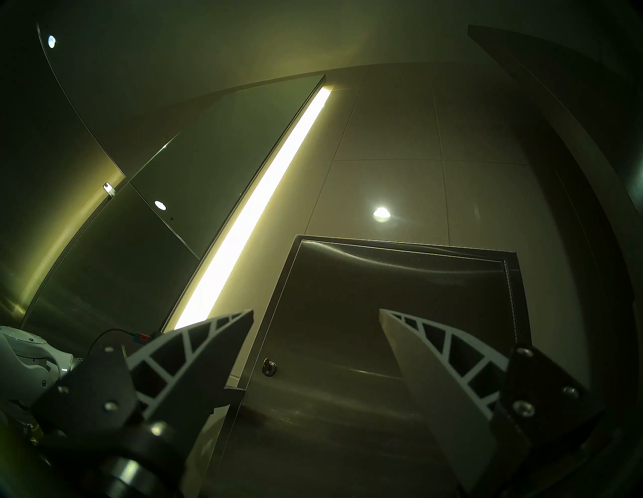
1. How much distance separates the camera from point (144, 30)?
It's about 44.7 in away.
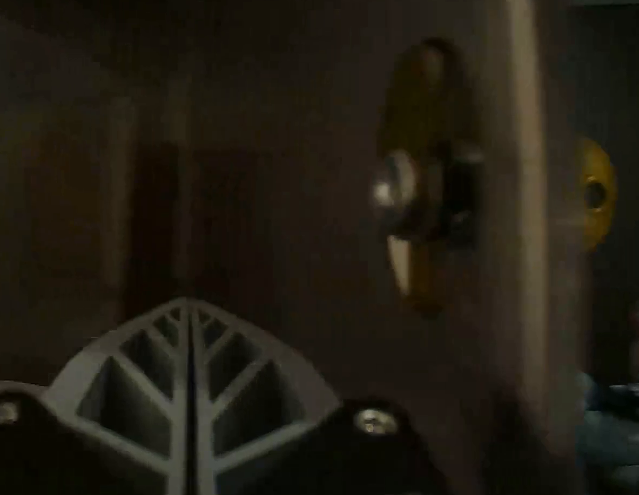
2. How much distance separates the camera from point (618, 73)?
It's about 89.1 in away.
